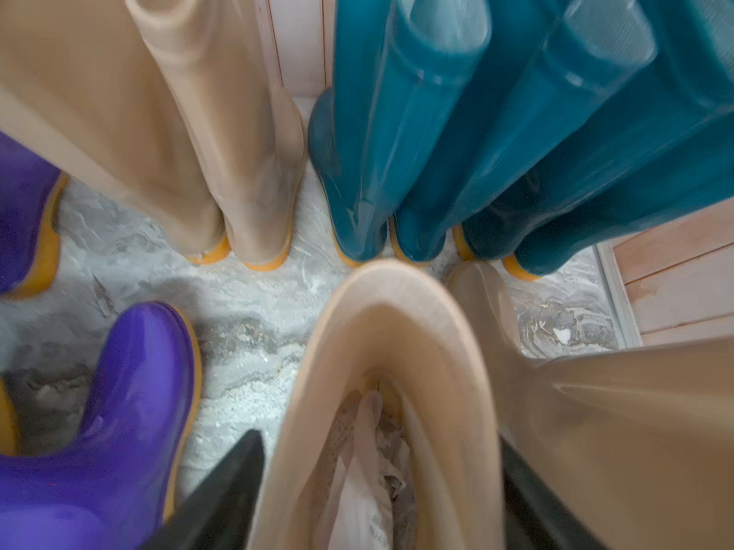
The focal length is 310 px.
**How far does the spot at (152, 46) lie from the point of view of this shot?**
About 11.6 cm from the camera.

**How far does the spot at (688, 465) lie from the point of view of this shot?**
About 12.3 cm from the camera.

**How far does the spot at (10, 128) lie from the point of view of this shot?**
About 14.8 cm from the camera.

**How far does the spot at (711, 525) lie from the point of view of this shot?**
About 11.4 cm from the camera.

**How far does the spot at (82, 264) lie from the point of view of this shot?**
About 35.5 cm from the camera.

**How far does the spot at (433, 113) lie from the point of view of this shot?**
About 15.3 cm from the camera.

